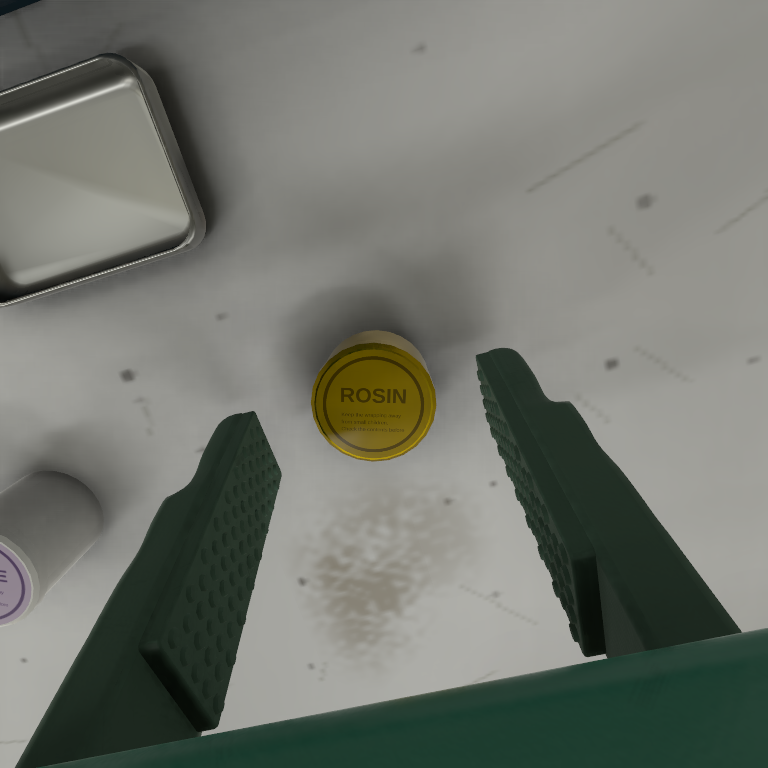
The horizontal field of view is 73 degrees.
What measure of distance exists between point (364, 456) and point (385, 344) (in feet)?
0.109

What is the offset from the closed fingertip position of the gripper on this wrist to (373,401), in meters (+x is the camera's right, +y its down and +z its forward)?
(0.000, -0.001, -0.003)

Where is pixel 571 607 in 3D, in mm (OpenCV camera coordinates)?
(28, 34, 77)

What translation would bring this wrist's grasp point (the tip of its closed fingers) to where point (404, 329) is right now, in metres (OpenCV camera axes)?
(0.009, -0.022, 0.013)

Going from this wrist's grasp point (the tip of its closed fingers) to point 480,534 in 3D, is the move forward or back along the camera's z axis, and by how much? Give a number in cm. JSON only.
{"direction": "forward", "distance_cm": 3.3}

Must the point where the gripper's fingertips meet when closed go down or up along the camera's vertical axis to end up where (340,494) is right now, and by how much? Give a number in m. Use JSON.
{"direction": "down", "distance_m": 0.032}

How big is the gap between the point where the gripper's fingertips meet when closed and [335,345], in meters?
0.026

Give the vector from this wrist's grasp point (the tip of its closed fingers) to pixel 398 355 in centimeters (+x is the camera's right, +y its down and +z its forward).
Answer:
(0.7, -1.3, -0.7)

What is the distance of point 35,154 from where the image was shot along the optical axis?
145 mm

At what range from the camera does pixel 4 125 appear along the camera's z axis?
143mm

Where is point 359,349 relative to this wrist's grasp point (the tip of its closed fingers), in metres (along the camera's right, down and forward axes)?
(-0.004, -0.015, -0.007)

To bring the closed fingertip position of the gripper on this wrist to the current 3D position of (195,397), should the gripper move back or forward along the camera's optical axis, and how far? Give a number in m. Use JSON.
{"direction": "forward", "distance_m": 0.021}

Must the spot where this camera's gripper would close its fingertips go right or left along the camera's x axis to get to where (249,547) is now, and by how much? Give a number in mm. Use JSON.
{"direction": "left", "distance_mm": 26}

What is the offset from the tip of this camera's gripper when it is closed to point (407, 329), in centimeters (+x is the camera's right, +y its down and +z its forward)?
(1.0, -2.2, 1.3)

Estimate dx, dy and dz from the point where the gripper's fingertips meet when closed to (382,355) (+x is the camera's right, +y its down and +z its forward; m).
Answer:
(0.003, -0.013, -0.007)

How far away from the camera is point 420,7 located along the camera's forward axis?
135 millimetres

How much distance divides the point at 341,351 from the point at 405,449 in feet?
0.110

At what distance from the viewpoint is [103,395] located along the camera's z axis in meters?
0.167

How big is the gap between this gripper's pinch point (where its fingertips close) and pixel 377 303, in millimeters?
32

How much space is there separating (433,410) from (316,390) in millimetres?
33
